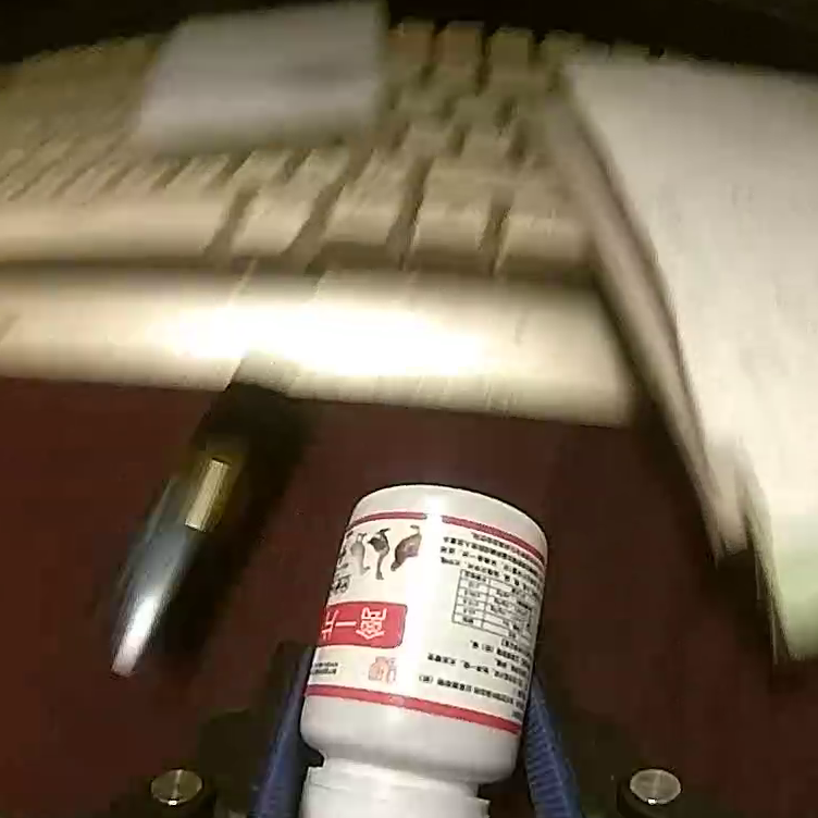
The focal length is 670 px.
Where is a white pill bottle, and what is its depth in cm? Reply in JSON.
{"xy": [420, 673], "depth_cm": 9.3}
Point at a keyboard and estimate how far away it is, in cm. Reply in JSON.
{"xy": [413, 261], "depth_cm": 17.9}
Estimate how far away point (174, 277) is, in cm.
18.4
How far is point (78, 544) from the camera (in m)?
0.143
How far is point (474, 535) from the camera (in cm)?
10.3
